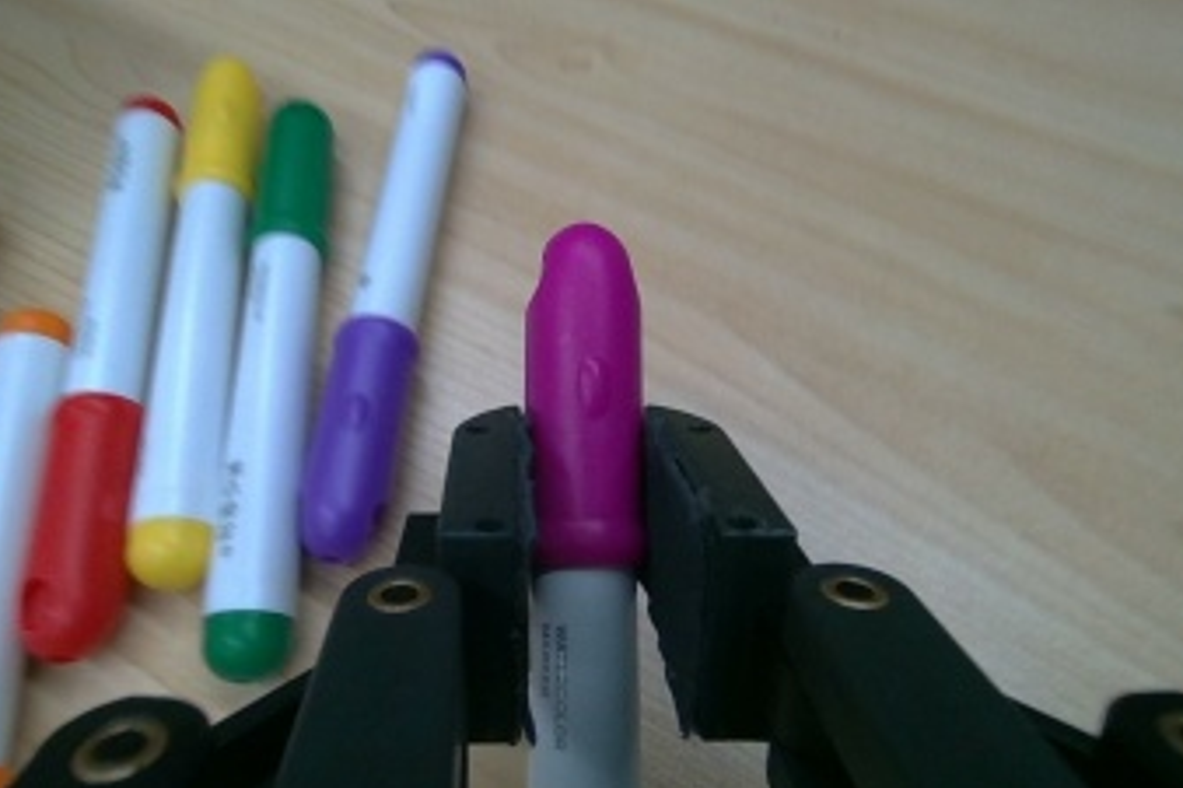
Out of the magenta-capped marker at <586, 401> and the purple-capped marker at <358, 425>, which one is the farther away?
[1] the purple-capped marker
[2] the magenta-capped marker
1

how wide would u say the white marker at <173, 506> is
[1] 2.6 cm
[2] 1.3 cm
2

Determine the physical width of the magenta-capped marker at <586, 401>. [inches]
0.6 in

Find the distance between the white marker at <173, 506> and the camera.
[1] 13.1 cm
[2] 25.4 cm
1

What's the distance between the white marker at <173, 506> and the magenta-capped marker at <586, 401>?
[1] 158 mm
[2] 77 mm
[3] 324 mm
2

